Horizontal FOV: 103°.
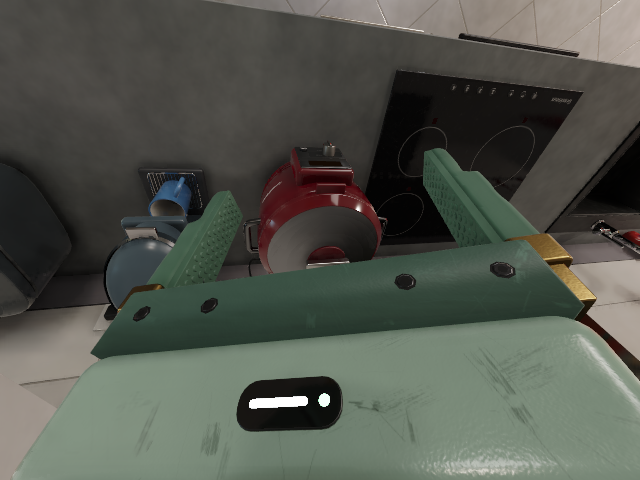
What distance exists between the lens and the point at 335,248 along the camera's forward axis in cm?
53.7

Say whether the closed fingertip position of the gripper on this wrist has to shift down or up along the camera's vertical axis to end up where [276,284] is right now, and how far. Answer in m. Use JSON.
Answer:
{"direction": "down", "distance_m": 0.043}

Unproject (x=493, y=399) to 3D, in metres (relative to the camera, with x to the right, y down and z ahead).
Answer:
(0.026, 0.024, 0.039)

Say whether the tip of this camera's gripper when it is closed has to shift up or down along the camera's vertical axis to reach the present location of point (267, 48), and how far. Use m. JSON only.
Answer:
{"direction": "up", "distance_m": 0.366}

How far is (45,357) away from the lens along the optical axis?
24.27 inches

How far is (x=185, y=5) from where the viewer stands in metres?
0.47

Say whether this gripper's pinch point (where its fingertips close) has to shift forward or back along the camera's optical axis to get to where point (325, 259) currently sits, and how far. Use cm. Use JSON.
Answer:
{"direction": "forward", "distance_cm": 39.7}

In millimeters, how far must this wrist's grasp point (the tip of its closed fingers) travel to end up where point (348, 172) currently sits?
400

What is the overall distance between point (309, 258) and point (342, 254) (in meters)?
0.07

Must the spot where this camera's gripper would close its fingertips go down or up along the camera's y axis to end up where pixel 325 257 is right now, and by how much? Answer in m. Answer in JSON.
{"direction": "down", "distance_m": 0.069}

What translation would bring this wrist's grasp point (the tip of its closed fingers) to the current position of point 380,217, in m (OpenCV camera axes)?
(0.147, -0.024, 0.479)

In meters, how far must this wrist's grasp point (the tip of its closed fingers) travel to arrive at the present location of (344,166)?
0.41

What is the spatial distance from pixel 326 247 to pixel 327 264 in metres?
0.04

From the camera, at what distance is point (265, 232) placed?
20.64 inches

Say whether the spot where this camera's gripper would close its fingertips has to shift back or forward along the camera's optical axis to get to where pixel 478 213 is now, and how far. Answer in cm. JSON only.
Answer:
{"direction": "back", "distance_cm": 6.0}

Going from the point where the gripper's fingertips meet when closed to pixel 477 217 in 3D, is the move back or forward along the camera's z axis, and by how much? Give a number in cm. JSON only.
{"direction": "back", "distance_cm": 6.1}

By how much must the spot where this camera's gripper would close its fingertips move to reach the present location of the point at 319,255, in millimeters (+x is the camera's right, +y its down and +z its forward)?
(-4, 64, 392)

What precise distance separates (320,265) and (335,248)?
0.05m

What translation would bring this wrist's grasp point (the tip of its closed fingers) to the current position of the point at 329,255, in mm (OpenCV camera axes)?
(18, 65, 398)

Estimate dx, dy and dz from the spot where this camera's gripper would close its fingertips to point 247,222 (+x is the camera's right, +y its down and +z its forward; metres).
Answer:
(-0.162, -0.007, 0.410)
